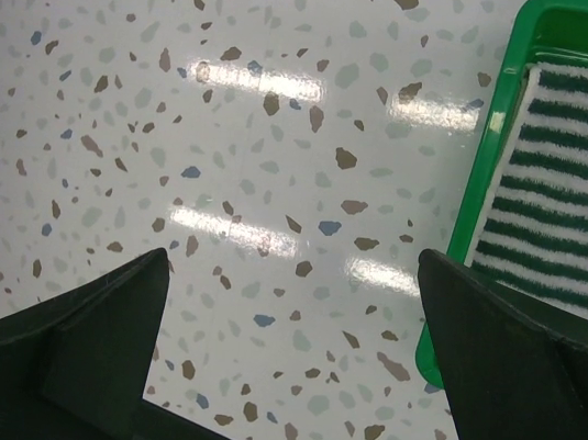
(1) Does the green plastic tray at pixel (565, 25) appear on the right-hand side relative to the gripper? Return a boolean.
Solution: True
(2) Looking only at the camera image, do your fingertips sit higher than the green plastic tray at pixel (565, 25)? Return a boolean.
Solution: False.
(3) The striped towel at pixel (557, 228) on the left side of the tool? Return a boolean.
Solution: False
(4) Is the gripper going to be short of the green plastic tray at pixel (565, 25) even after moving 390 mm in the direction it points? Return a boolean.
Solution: False
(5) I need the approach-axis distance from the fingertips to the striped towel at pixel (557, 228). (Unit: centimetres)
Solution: Roughly 8.3 cm.
